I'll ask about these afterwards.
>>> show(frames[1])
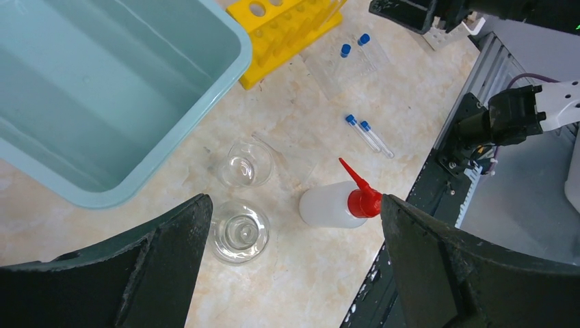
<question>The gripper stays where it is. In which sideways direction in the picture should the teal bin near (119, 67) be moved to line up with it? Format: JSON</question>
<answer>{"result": "right"}</answer>
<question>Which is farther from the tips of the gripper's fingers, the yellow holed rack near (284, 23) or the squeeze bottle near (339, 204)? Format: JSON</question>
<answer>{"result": "yellow holed rack"}</answer>
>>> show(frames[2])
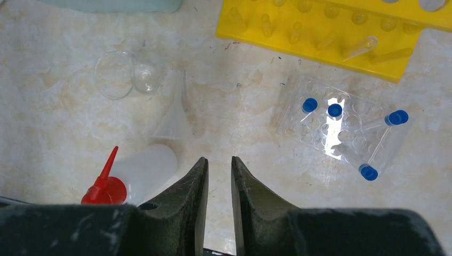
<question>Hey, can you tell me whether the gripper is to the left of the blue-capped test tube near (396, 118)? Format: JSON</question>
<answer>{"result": true}</answer>
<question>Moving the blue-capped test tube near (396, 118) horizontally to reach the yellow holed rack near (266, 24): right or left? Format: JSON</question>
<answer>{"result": "left"}</answer>
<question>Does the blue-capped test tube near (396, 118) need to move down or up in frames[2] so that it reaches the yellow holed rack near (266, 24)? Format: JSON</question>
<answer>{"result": "up"}</answer>
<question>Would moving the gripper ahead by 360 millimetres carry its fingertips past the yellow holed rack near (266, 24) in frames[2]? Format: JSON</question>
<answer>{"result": true}</answer>
